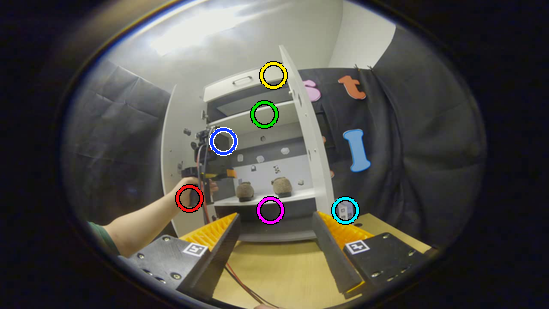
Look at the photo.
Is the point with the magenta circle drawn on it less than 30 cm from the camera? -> no
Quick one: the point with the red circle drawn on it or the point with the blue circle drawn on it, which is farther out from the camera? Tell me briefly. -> It would be the point with the blue circle drawn on it.
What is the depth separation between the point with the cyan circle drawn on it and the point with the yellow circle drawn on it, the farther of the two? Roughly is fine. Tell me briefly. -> 14 cm behind.
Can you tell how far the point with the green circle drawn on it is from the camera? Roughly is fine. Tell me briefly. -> Maybe 68 cm.
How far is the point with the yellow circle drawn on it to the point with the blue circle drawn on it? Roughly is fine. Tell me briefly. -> My estimate is 55 cm.
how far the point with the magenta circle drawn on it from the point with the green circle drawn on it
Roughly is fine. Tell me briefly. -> 63 cm
